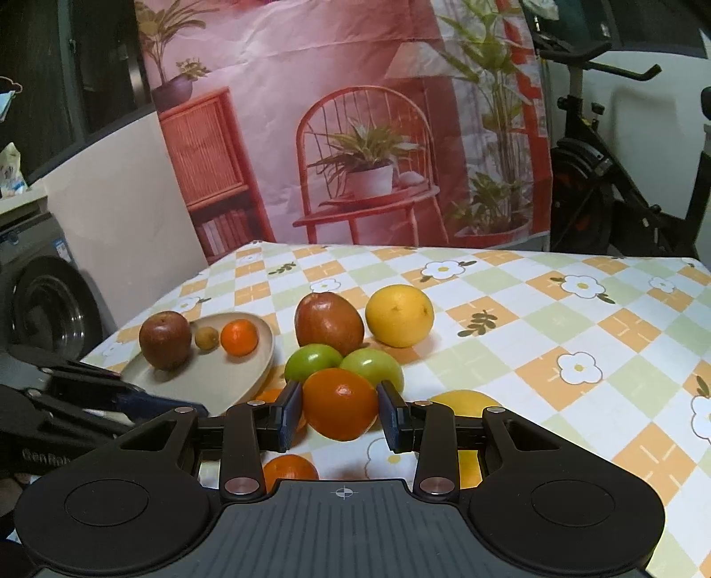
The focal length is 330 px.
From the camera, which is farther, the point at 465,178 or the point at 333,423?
the point at 465,178

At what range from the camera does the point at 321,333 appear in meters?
0.274

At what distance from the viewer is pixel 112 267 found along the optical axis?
1.122 metres

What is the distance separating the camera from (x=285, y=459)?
187mm

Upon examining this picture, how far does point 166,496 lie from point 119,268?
1.407 metres

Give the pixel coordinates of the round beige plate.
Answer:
(262, 355)

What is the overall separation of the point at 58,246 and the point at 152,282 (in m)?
0.462

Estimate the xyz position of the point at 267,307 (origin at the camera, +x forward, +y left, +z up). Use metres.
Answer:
(0.428, 0.095, 0.005)

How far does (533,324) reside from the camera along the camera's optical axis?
0.902 feet

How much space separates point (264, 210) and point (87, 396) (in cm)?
80.6

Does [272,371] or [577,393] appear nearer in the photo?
[577,393]

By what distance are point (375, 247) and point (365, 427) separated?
0.424 metres

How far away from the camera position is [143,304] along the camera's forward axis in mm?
1229

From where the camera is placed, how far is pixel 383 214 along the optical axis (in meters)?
0.967

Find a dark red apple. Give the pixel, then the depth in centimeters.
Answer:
(164, 340), 31.4 centimeters

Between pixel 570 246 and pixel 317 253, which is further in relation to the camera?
pixel 570 246

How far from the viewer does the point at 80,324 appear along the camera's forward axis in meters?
0.992

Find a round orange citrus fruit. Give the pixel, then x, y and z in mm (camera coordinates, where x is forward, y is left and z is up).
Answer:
[339,402], at (138, 0, -39)

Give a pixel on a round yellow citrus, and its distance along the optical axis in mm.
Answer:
(398,315), 265 mm

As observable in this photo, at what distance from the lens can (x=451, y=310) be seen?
0.330 metres

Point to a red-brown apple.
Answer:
[329,322]

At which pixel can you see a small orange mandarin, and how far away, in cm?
(238,337), 32.3 cm

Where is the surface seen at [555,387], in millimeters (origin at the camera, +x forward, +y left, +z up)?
(208, -163, -57)
